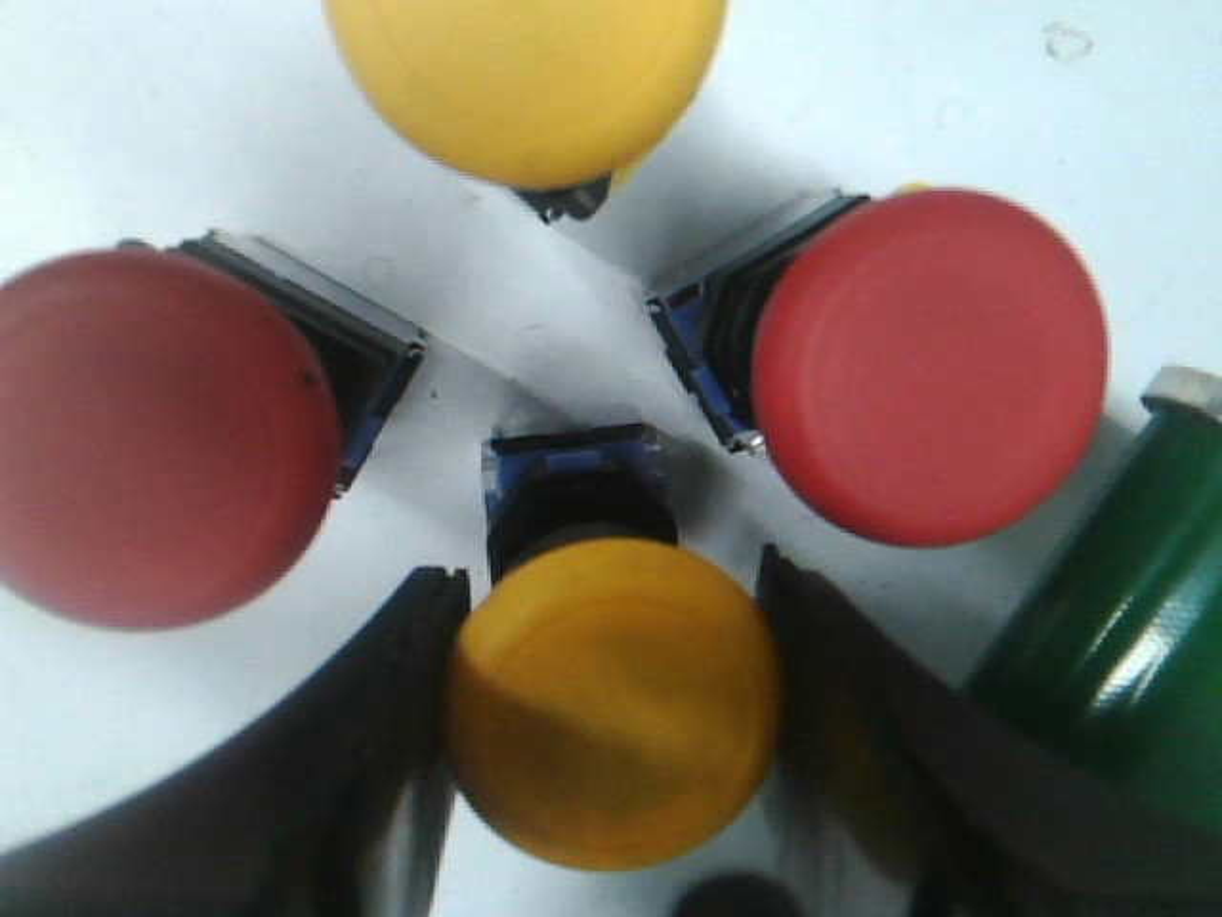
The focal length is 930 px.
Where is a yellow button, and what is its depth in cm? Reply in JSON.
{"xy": [615, 702], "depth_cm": 10.2}
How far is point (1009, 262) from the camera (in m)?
0.097
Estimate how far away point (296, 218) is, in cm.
16.1
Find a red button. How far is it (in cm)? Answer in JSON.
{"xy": [155, 434], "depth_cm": 9.1}
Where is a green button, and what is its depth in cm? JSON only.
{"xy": [1110, 650], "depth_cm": 11.6}
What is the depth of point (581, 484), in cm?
14.5
